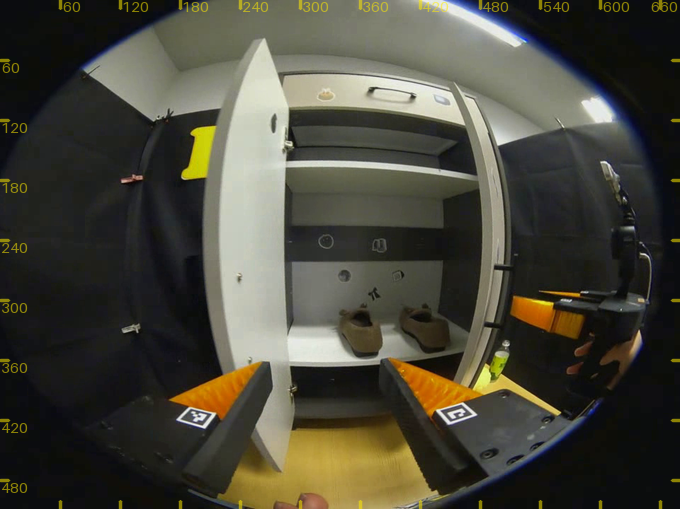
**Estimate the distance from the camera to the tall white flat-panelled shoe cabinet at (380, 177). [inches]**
19.0in

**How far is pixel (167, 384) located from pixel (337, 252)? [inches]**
43.8in

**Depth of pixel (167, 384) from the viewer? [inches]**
26.8in

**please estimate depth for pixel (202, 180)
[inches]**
31.1in

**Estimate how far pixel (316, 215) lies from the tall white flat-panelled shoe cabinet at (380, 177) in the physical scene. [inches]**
10.1in

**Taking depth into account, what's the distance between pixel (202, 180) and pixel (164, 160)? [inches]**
10.2in

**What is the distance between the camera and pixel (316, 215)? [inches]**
26.4in

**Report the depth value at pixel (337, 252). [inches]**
26.8in

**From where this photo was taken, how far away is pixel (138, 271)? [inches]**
26.5in

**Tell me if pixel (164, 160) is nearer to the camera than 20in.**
No

